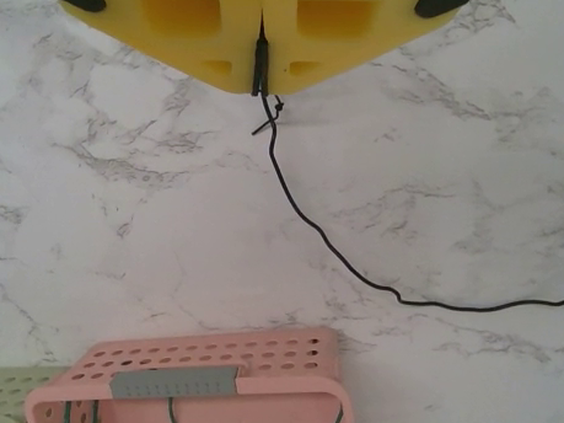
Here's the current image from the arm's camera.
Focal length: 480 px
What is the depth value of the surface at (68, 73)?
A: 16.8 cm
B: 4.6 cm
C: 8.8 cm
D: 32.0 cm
D
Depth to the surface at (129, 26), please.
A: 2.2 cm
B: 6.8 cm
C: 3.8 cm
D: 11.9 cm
B
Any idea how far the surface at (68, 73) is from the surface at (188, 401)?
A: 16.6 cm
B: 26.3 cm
B
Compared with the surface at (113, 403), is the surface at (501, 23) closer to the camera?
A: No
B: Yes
B
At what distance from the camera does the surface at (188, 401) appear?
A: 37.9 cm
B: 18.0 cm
A
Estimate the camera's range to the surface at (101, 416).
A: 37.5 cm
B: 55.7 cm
A
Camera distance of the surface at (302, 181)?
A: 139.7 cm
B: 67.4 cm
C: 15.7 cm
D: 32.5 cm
D
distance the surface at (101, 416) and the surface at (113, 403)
1.4 cm
